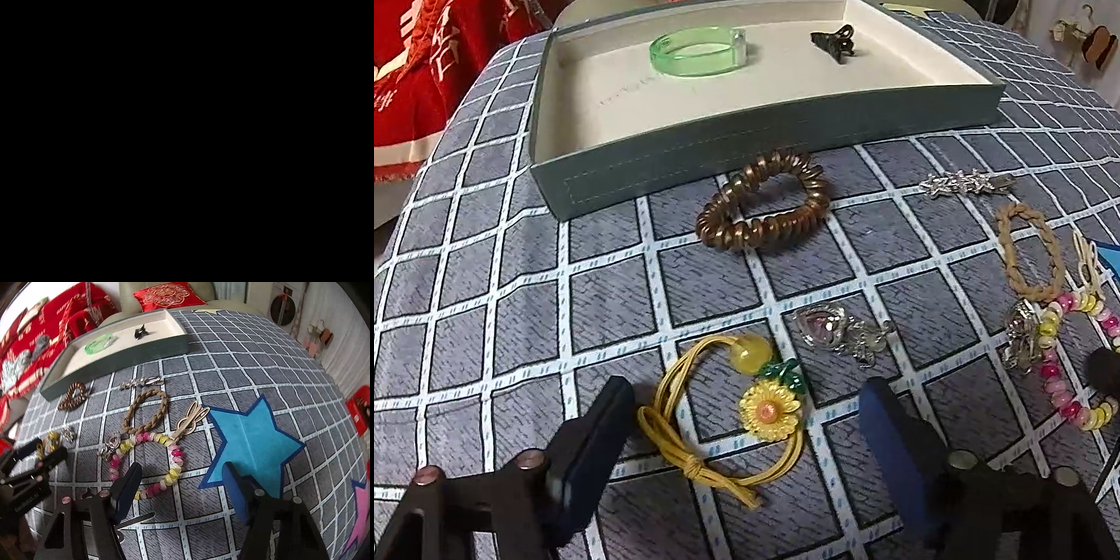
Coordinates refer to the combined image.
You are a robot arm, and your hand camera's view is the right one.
the heart charm @ (836, 332) depth (from camera) (cm): 13.0
the silver clip @ (967, 183) depth (from camera) (cm): 17.9
the heart charm @ (836, 332) estimated length (cm): 3.4
